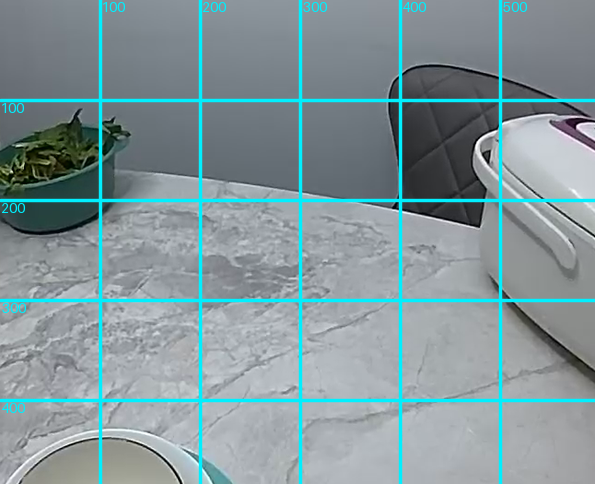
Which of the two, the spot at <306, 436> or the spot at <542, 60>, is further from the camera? The spot at <542, 60>.
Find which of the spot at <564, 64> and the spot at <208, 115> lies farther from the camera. The spot at <208, 115>.
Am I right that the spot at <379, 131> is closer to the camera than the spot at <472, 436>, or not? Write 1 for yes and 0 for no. 0
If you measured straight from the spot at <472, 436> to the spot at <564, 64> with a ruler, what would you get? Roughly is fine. 711 mm.
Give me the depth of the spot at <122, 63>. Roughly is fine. 1098 mm.
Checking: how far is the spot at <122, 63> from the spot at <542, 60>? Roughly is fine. 807 mm.
